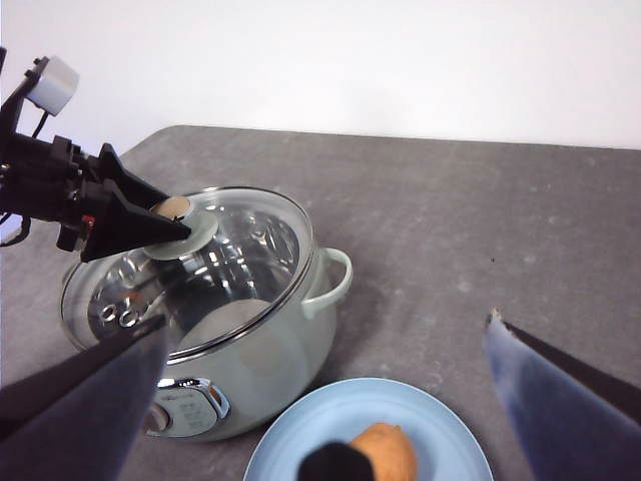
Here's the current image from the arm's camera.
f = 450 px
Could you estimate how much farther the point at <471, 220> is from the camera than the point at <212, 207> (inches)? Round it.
4
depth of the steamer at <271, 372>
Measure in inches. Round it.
15
